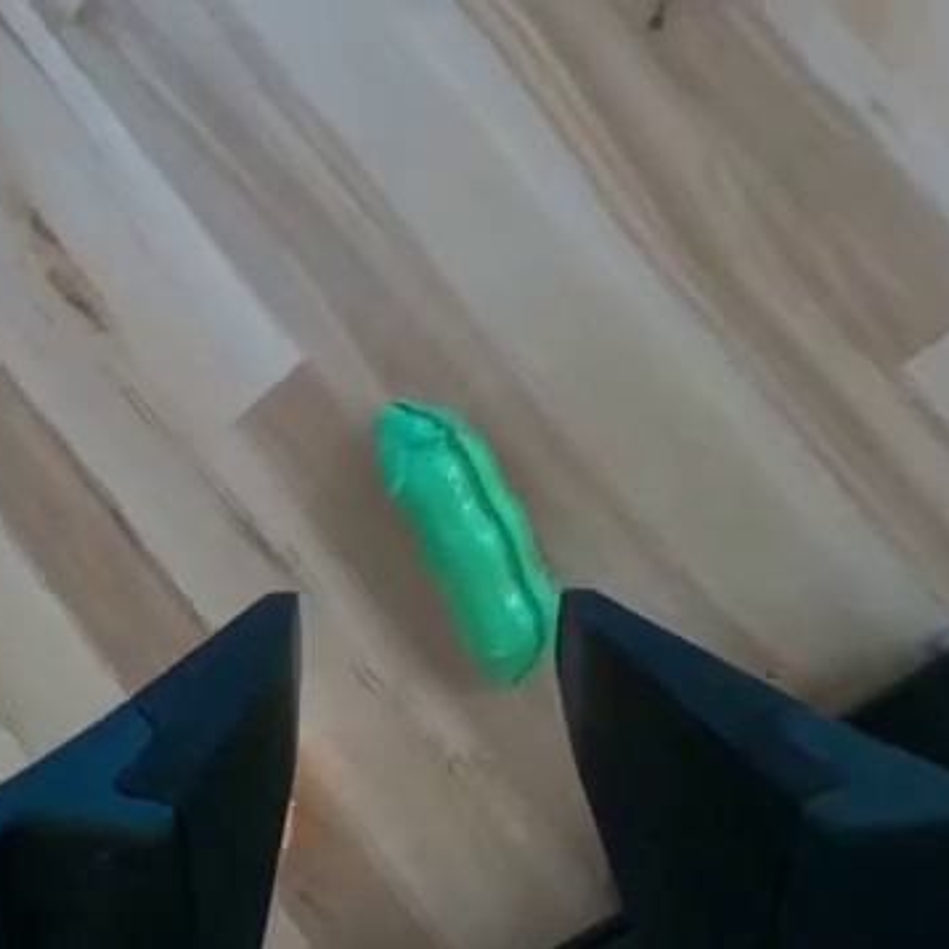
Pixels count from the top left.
<question>hmm, the cucumber @ (x=462, y=542)... left of my hand or right? Tell me briefly.</question>
<answer>Right, as far as I can tell.</answer>
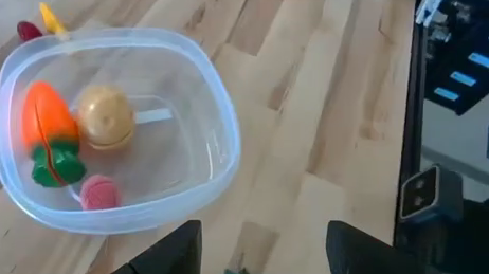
<question>hmm, the orange carrot @ (x=47, y=117)... left of my hand or right? Tell me briefly.</question>
<answer>Left, as far as I can tell.</answer>
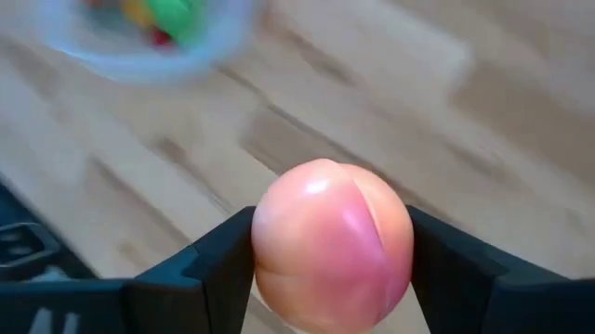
<question>hmm, the tub @ (x=149, y=33)... left of my hand or right? Tell me briefly.</question>
<answer>Left, as far as I can tell.</answer>
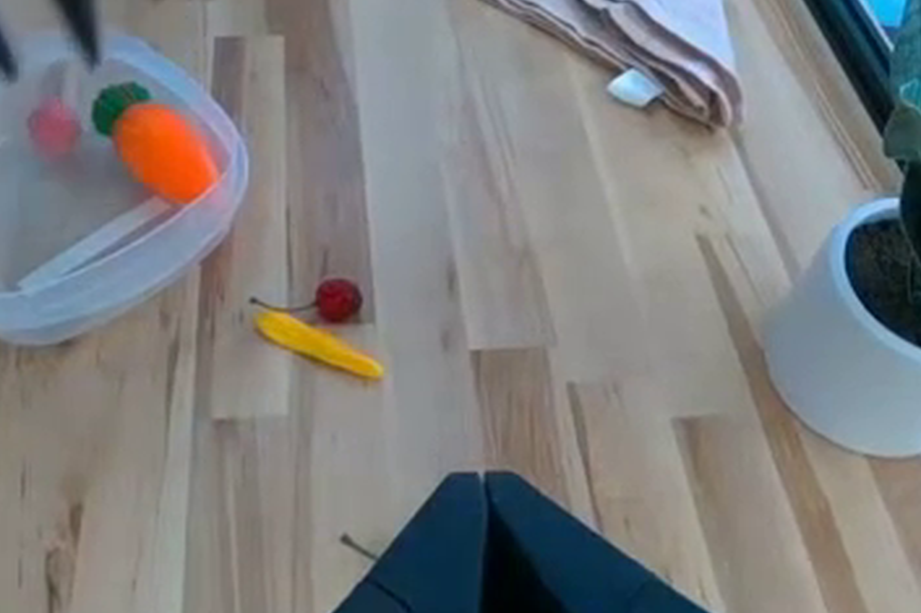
<question>hmm, the orange carrot... left of my hand or right? Tell me briefly.</question>
<answer>Left, as far as I can tell.</answer>
